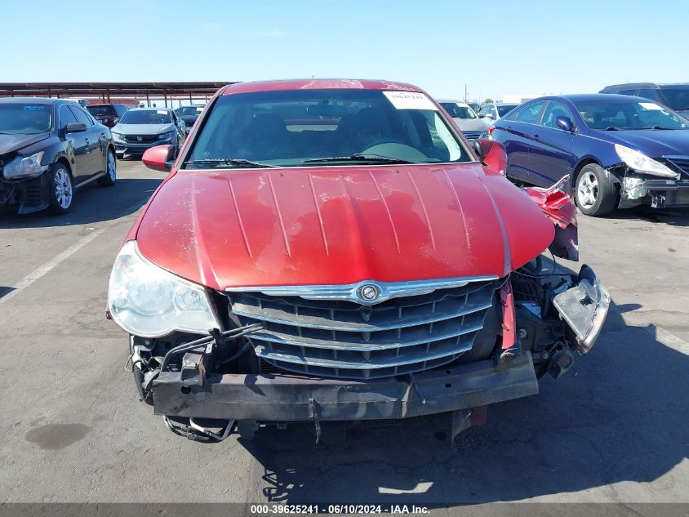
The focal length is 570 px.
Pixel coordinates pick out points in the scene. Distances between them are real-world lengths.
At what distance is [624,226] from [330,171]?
567cm

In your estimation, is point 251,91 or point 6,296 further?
point 6,296

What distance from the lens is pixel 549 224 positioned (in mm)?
2880

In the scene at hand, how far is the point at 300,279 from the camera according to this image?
228 centimetres

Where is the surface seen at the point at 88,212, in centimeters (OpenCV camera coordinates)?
(-380, -68, 854)

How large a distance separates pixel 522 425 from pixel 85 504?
215 cm

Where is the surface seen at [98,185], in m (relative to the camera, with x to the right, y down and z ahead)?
(-4.74, -1.40, 11.06)

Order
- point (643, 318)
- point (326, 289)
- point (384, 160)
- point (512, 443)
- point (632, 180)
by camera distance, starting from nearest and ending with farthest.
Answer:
point (326, 289) < point (512, 443) < point (384, 160) < point (643, 318) < point (632, 180)

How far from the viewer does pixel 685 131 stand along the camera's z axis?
7.96 m

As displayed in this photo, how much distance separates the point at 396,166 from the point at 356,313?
4.56 ft

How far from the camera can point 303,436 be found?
116 inches

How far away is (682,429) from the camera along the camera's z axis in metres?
3.01

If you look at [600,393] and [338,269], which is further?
[600,393]

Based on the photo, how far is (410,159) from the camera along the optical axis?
3594 millimetres

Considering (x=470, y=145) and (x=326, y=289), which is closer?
(x=326, y=289)

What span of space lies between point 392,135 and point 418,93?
0.69 meters

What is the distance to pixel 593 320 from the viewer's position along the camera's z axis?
2563 mm

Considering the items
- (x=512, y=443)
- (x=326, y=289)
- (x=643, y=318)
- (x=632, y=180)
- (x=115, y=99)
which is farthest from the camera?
(x=115, y=99)

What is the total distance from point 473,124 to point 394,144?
12.3 meters

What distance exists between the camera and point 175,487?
259 cm

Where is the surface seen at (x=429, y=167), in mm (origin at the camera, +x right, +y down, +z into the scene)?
(506, -543, 3411)

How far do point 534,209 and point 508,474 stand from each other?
131cm

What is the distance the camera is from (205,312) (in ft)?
7.68
